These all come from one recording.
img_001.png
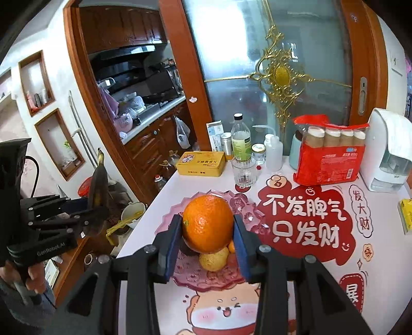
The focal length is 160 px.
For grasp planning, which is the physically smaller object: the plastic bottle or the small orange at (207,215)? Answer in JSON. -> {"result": "small orange"}
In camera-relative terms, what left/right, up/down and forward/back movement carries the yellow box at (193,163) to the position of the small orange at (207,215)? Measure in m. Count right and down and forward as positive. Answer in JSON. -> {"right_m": 0.051, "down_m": 0.081, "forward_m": -0.514}
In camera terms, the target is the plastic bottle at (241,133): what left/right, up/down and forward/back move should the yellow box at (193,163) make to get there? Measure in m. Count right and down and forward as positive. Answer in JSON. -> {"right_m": 0.175, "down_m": -0.105, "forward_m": -0.074}
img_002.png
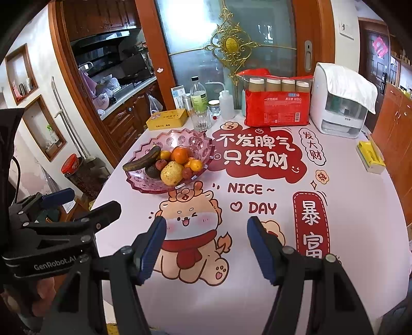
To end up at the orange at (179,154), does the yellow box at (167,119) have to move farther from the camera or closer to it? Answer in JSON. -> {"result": "closer"}
